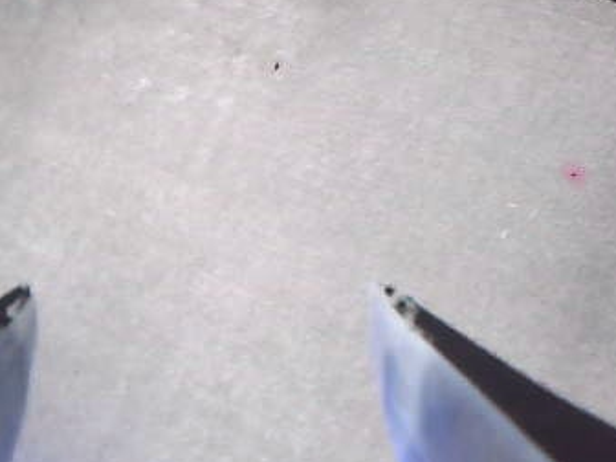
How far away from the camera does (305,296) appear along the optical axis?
0.42 metres

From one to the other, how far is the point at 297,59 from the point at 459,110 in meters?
0.09

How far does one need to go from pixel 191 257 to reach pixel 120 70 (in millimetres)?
117

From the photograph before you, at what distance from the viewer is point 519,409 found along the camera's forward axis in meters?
0.10

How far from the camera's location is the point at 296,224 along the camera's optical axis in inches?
16.86

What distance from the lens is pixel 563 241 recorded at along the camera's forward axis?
0.42 meters

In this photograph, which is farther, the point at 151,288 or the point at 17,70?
the point at 17,70

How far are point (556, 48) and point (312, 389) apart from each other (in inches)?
8.42

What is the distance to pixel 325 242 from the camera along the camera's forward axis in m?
0.42

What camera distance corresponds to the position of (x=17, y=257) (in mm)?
436

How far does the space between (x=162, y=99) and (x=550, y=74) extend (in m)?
0.20

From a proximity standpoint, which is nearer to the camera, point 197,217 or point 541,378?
point 541,378

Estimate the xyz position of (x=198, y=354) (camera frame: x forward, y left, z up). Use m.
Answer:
(0.418, 0.055, -0.062)

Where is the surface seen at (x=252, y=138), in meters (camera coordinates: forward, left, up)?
(0.440, 0.030, 0.050)

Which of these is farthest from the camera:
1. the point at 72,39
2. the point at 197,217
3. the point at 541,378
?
the point at 72,39

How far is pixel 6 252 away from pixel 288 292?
0.15m

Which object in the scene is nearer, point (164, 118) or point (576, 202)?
point (576, 202)

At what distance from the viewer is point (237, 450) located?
0.41 metres

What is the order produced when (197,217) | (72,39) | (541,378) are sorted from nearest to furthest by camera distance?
1. (541,378)
2. (197,217)
3. (72,39)

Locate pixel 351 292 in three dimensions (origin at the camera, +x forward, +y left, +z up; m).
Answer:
(0.419, -0.021, -0.030)

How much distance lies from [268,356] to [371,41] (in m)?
0.18

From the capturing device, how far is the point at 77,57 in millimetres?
458

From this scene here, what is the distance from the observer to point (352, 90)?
1.448 ft
